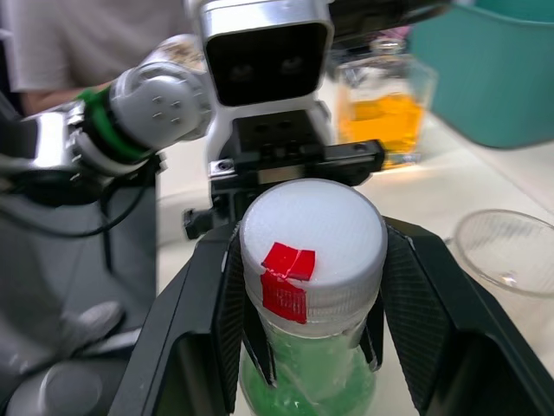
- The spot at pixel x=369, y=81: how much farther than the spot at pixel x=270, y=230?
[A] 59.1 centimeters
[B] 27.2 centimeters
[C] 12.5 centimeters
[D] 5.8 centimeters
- [B]
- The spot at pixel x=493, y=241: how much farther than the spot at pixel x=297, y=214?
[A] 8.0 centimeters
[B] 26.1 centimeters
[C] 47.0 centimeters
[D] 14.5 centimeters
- [D]
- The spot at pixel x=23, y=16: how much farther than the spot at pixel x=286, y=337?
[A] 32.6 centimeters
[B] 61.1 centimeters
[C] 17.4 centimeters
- [B]
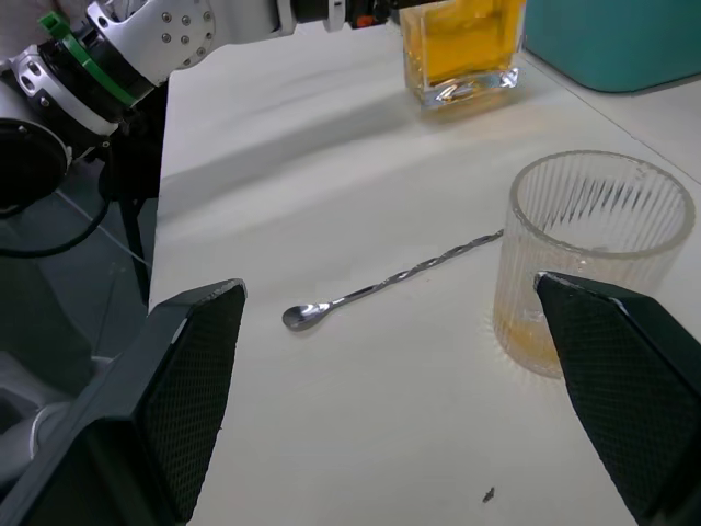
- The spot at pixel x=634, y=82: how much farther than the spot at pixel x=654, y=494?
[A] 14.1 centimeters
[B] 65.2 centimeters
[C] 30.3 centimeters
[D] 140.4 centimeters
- [C]
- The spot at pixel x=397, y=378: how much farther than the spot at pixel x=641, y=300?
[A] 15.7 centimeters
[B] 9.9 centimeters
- [A]
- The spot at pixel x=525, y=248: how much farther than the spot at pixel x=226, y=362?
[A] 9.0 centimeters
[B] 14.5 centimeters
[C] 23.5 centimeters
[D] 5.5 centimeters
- [A]
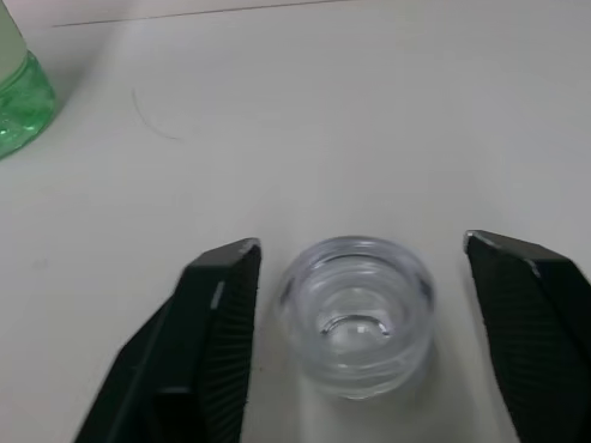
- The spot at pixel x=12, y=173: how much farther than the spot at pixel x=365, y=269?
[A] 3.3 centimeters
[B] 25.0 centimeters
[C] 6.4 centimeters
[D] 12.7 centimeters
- [C]
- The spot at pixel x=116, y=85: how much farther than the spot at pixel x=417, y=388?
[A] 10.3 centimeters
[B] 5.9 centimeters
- [A]
